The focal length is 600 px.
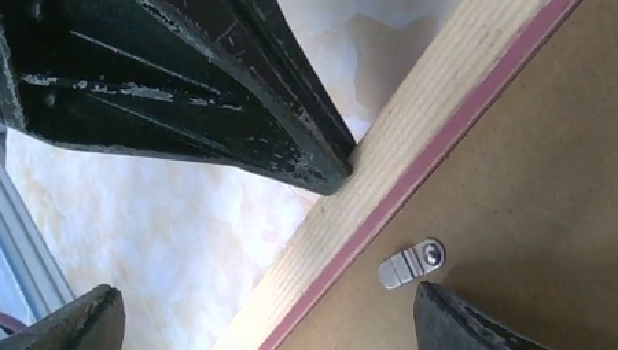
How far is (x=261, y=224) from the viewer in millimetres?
218

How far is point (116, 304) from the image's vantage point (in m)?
0.136

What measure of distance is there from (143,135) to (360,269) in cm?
7.1

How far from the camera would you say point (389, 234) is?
16.1cm

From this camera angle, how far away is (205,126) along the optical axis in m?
0.146

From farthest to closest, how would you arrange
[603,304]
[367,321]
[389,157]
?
[367,321]
[389,157]
[603,304]

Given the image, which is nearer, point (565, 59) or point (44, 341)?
point (44, 341)

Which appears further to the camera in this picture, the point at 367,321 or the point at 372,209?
the point at 367,321

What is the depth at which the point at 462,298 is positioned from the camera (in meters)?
0.133

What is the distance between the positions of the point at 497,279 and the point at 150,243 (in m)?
0.193

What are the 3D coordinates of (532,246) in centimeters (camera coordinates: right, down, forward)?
(4.9, 1.6, 13.1)

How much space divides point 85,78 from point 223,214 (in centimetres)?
11.6

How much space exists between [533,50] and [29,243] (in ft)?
1.354

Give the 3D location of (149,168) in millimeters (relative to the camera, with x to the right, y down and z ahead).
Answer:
(-76, -3, 281)

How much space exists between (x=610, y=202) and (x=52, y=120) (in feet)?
0.410

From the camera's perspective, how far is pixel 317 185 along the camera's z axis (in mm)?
154

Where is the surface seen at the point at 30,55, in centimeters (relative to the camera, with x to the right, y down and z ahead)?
(-5.9, -2.5, 12.5)

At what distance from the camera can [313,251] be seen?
16.9 centimetres

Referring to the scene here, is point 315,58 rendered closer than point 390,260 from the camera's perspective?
No

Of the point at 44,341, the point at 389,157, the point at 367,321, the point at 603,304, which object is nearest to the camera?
the point at 44,341

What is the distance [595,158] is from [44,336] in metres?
0.110

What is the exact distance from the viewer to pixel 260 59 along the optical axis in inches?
4.94

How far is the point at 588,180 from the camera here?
12.1cm
